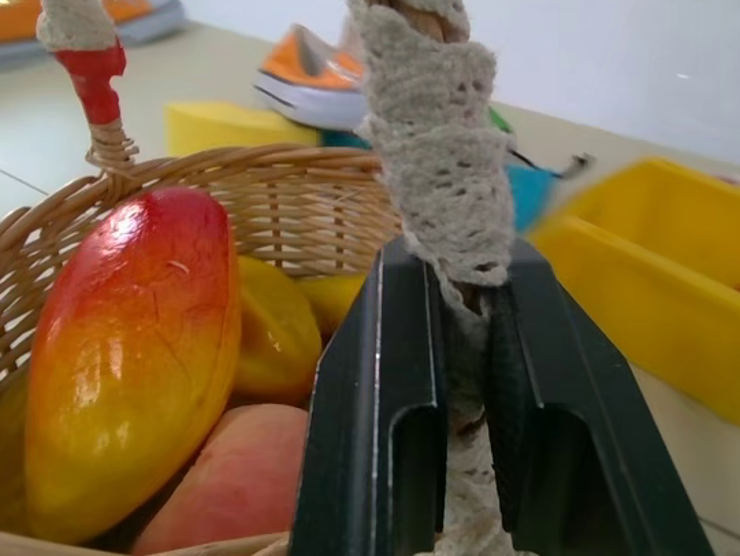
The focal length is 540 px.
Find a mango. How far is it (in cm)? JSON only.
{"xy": [137, 333], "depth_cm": 15.8}
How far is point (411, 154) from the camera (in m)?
0.069
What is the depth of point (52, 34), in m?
0.187
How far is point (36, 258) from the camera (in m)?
0.204
